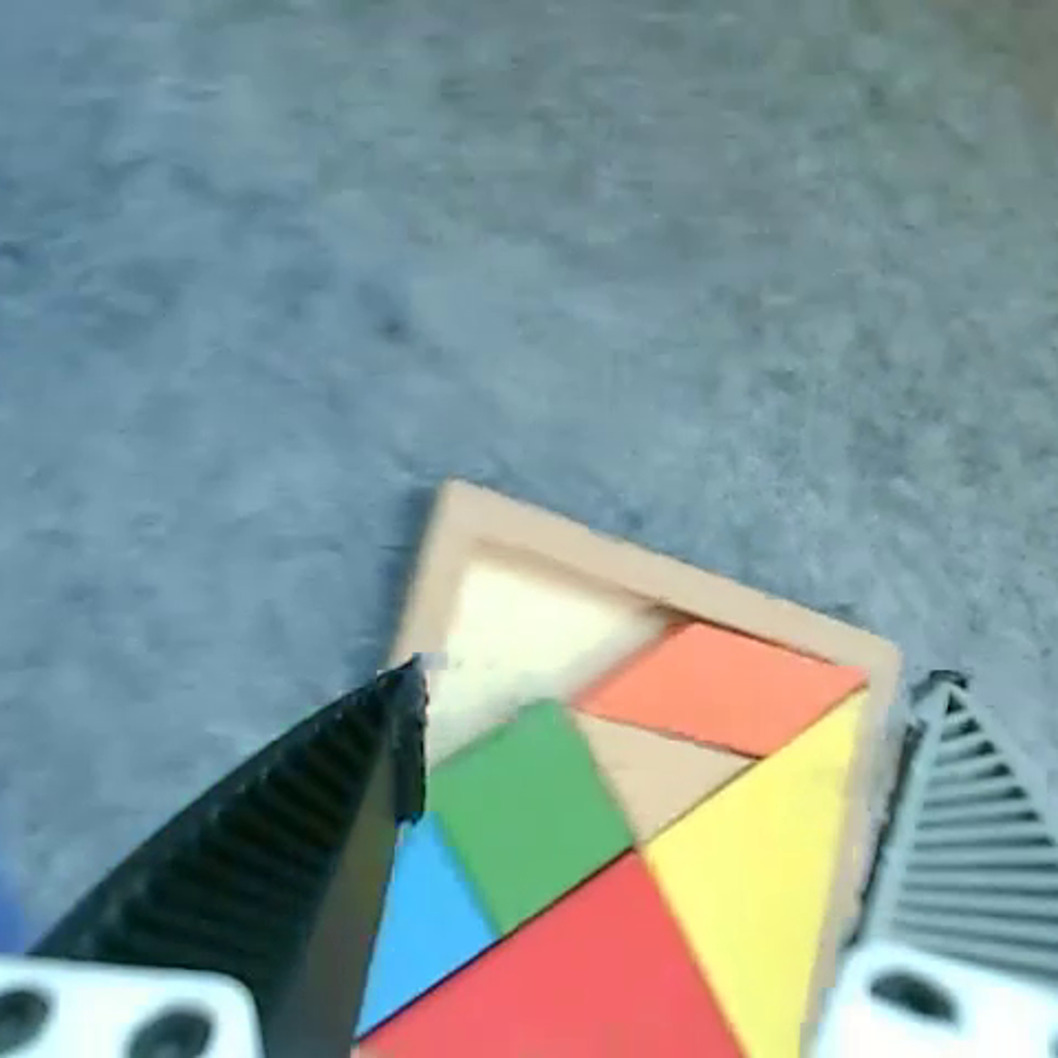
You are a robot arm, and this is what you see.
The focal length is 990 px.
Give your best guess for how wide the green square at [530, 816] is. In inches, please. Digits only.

1.3

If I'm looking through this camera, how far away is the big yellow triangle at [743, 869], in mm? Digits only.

218

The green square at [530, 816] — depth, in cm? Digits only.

20.3

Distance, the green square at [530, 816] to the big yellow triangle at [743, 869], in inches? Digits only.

2.0

